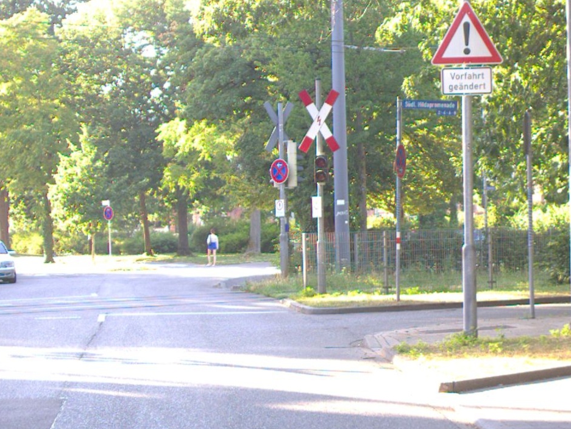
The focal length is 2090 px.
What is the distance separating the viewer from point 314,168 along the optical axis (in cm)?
5093

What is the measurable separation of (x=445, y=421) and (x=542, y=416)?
78 centimetres

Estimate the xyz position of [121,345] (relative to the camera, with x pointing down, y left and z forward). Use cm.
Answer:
(174, 220, 2796)

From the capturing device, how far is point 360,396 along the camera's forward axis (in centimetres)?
1891

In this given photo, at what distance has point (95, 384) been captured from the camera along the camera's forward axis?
20569mm

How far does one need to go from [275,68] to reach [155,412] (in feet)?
136

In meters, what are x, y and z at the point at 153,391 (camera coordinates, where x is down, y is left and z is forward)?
(1.66, 1.25, 19.70)

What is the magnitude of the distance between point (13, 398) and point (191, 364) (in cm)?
500

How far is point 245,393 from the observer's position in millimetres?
19366

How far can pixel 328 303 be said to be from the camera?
3716cm

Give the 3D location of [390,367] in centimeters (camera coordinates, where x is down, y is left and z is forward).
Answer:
(165, -114, 2266)

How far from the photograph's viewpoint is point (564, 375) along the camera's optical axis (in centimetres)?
1980

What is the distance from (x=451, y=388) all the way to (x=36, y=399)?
3778mm

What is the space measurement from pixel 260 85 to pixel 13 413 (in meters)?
44.7

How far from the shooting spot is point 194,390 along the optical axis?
64.3ft

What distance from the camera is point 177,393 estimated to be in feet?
64.3

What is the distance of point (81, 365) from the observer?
23.9 metres
